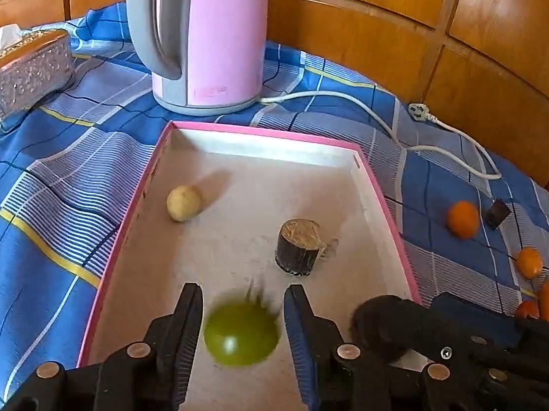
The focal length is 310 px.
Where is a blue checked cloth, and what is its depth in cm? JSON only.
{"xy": [10, 224], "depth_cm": 20.0}
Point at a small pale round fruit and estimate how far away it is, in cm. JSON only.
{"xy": [185, 202], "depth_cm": 21.6}
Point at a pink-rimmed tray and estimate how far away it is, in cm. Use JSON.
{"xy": [382, 211], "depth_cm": 22.4}
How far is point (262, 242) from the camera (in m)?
0.22
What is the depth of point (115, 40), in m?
0.52
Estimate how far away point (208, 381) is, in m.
0.15
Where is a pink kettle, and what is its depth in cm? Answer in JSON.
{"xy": [207, 10], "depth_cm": 25.7}
